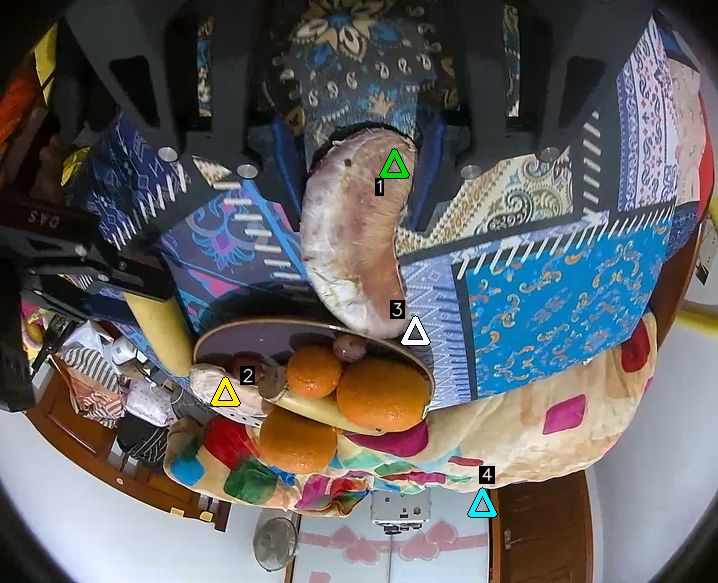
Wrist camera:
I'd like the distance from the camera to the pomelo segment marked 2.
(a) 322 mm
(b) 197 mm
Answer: b
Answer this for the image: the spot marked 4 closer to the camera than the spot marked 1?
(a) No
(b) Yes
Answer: a
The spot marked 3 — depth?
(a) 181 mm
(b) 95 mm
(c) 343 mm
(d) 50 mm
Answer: a
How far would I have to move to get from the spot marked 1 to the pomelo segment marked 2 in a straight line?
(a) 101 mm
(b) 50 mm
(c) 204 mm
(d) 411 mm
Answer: c
